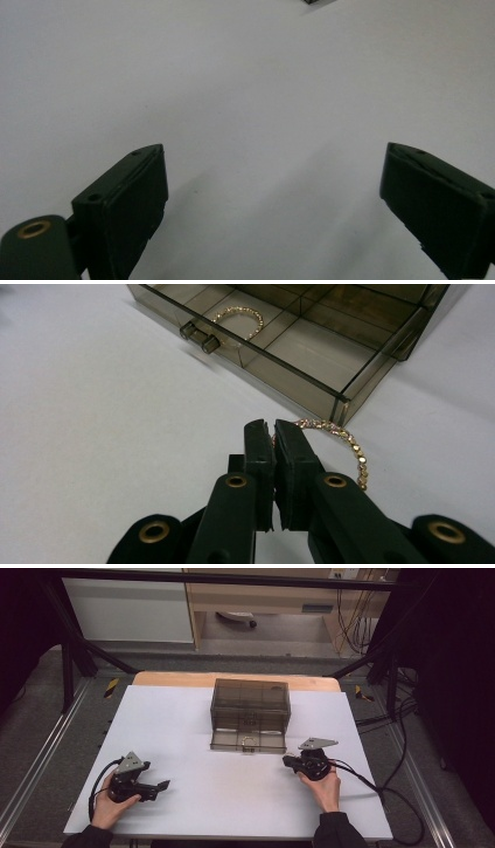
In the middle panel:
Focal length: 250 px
What depth would a depth sensor at the camera report for the small drawer handle at <200, 337>? No need to be exact. about 180 millimeters
What depth would a depth sensor at the camera report for point <31, 444>? No need to be exact. about 170 millimeters
What depth would a depth sensor at the camera report for point <55, 548>? No need to be exact. about 131 millimeters
What depth would a depth sensor at the camera report for point <60, 326>? No need to be exact. about 242 millimeters
What depth would a depth sensor at the camera report for point <357, 346>? No need to be exact. about 177 millimeters
What depth would a depth sensor at the camera report for point <42, 389>? No need to be exact. about 197 millimeters
How far is the small drawer handle at <200, 337> to point <60, 326>? No need to be exact. about 162 millimeters
Looking at this photo, what's the depth of point <243, 365>? No need to be exact. about 176 millimeters
